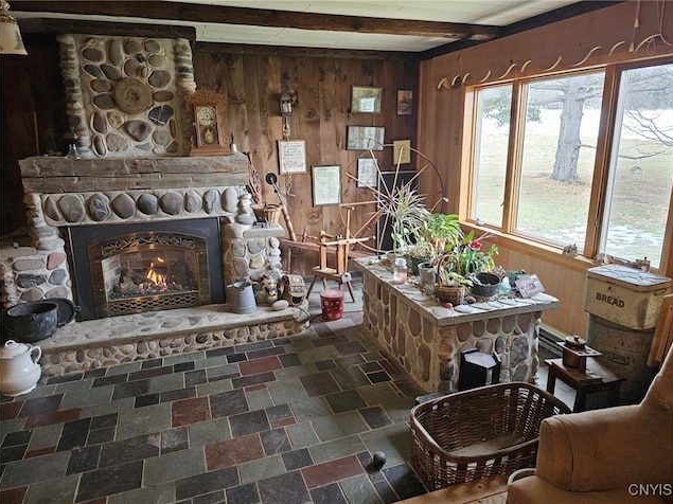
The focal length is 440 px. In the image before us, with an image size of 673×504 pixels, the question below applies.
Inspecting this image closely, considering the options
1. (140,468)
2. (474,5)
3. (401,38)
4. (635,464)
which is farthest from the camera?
(401,38)

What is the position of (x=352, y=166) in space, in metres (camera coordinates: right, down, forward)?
(0.18, -0.99, 5.16)

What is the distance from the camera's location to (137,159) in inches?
135

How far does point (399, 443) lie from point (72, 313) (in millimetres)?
2689

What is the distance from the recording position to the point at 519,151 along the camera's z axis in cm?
405

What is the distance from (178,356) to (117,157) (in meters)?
1.67

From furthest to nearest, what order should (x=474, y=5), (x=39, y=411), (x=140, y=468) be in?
(x=474, y=5) > (x=39, y=411) > (x=140, y=468)

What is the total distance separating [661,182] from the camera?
9.43ft

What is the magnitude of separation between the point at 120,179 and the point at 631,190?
12.3 ft

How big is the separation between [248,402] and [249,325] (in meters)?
0.90

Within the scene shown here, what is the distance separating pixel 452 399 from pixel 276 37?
3.56 meters

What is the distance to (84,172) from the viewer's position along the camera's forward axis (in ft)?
11.0

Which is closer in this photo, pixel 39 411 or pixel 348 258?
pixel 39 411

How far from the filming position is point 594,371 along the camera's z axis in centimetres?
238

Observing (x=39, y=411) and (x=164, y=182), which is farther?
(x=164, y=182)

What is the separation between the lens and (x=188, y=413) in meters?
2.70

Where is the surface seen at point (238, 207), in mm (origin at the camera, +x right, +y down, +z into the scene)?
(-835, -386, 3804)

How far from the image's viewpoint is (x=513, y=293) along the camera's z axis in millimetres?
2859

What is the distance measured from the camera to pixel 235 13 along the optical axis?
3218mm

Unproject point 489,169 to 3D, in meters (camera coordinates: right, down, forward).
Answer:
(1.55, -0.83, 4.52)

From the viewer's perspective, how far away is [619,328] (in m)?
2.52

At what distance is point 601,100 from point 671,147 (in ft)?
2.11
